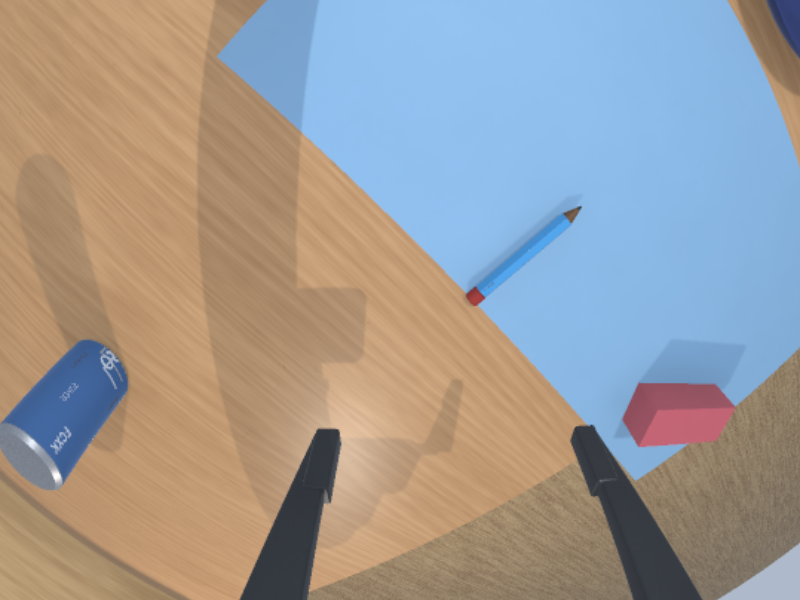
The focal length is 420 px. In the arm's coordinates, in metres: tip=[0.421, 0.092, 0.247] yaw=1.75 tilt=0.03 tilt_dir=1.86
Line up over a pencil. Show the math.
Pencil: pixel (521, 256)
Where the gripper would land: (431, 274)
Gap right in the image ≈ 0.056 m
Gap up in the image ≈ 0.018 m
Image right, in the arm's axes = (cos(yaw), sin(yaw)) = (cos(1.75), sin(1.75)) = (-0.178, 0.984)
Image up, in the arm's axes = (-sin(yaw), cos(yaw)) = (-0.984, -0.178)
Move = gap right × image right + gap up × image up = 0.056 × (-0.178, 0.984) + 0.018 × (-0.984, -0.178) = (-0.028, 0.052) m
Goal = tip + move = (0.421, 0.092) + (-0.028, 0.052) = (0.393, 0.144) m
Distance to move = √((-0.028)² + 0.052²) = 0.059 m
Lined up before moving (within 0.02 m)? 0.059 ≥ 0.02, so no
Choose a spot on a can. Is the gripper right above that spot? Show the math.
Can: pixel (63, 415)
Where the gripper would land: (431, 274)
Gap right in the image ≈ -0.264 m
Gap up in the image ≈ -0.061 m
Image right, in the arm's axes = (cos(yaw), sin(yaw)) = (cos(1.75), sin(1.75)) = (-0.178, 0.984)
Image up, in the arm's axes = (-sin(yaw), cos(yaw)) = (-0.984, -0.178)
Move = gap right × image right + gap up × image up = -0.264 × (-0.178, 0.984) + (-0.061) × (-0.984, -0.178) = (0.107, -0.249) m
Goal = tip + move = (0.421, 0.092) + (0.107, -0.249) = (0.528, -0.157) m
Distance to move = √(0.107² + (-0.249)²) = 0.271 m
Lined up (within 0.02 m)? 0.271 ≥ 0.02, so no
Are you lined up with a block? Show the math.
Block: pixel (677, 413)
Where the gripper would land: (431, 274)
Gap right in the image ≈ 0.208 m
Gap up in the image ≈ -0.101 m
Image right, in the arm's axes = (cos(yaw), sin(yaw)) = (cos(1.75), sin(1.75)) = (-0.178, 0.984)
Image up, in the arm's axes = (-sin(yaw), cos(yaw)) = (-0.984, -0.178)
Move = gap right × image right + gap up × image up = 0.208 × (-0.178, 0.984) + (-0.101) × (-0.984, -0.178) = (0.062, 0.223) m
Goal = tip + move = (0.421, 0.092) + (0.062, 0.223) = (0.483, 0.315) m
Distance to move = √(0.062² + 0.223²) = 0.231 m
Lined up (within 0.02 m)? 0.231 ≥ 0.02, so no
